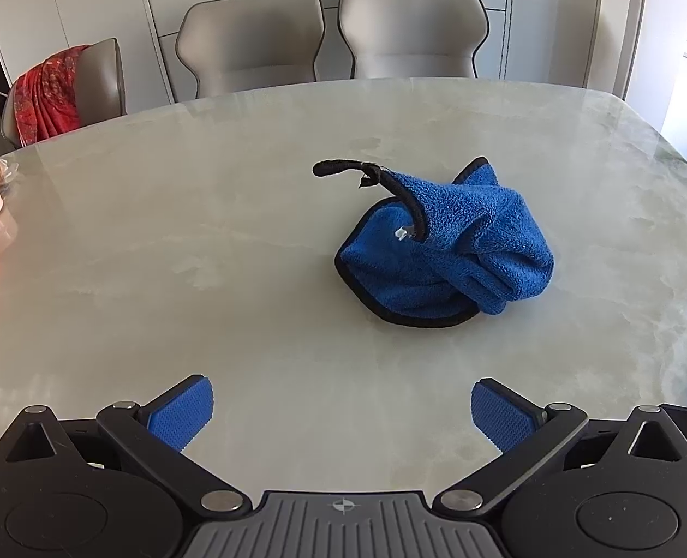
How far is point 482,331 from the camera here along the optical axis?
0.309 metres

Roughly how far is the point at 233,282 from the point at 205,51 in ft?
3.354

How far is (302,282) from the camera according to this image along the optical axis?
1.170ft

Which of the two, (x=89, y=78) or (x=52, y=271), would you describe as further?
(x=89, y=78)

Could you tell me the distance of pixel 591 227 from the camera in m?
0.384

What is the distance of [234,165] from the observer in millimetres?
505

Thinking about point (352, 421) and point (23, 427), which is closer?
point (23, 427)

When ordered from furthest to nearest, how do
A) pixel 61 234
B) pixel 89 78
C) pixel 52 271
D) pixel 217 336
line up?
pixel 89 78 > pixel 61 234 > pixel 52 271 > pixel 217 336

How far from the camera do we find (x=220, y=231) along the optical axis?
0.413 meters

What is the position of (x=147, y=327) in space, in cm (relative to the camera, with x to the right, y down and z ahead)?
(-17.4, 4.3, 33.1)

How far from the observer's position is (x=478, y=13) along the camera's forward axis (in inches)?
38.95

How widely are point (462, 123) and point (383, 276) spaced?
0.337 meters

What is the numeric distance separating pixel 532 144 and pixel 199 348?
489 millimetres

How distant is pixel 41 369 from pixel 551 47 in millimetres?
1718

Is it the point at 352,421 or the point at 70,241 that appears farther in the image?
the point at 70,241

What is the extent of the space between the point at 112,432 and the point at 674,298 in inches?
17.87

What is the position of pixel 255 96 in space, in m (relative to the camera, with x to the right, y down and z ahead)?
(-0.157, -0.327, 0.665)

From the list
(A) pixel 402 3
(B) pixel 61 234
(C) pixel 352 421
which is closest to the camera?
(C) pixel 352 421

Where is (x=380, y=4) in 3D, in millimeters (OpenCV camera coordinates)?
(111, -820, 1010)

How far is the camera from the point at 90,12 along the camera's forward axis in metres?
1.024

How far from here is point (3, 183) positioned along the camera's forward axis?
572 mm

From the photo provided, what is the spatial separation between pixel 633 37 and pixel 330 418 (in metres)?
1.510

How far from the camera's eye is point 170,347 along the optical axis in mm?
316
